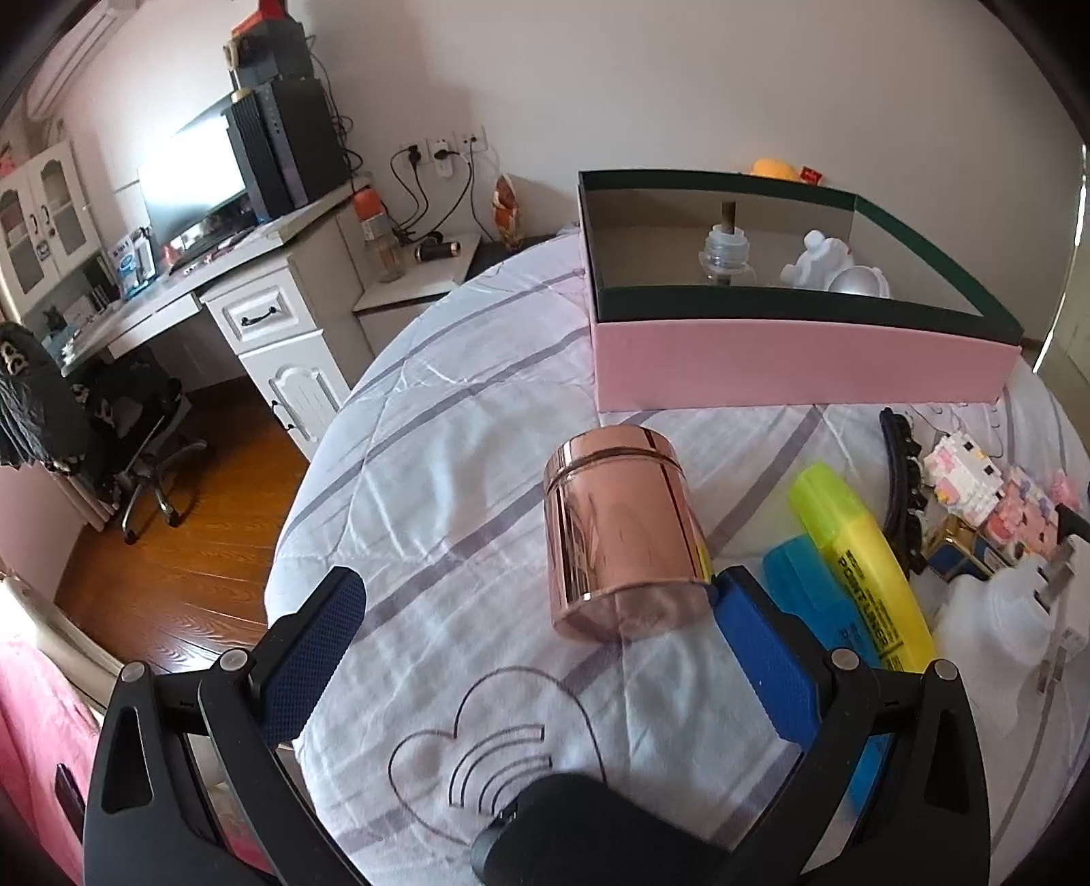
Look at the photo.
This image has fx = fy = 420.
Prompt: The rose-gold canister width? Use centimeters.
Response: 4.2 cm

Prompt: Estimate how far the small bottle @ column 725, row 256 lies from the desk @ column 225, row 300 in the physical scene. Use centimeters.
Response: 101.2 cm

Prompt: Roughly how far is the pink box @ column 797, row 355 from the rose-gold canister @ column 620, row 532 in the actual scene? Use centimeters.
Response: 11.8 cm

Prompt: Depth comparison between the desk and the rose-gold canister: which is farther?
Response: the desk

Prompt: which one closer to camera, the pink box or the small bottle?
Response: the pink box

